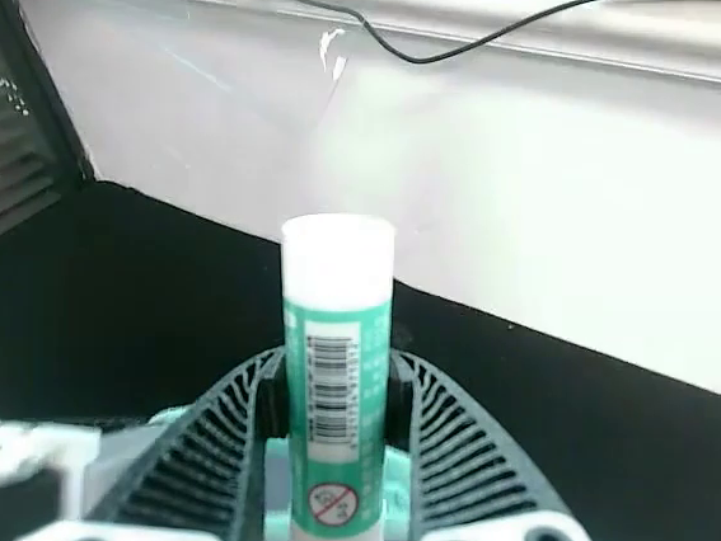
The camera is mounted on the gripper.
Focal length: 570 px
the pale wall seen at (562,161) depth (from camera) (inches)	14.9
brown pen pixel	can't see any brown pen
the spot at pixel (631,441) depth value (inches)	16.1
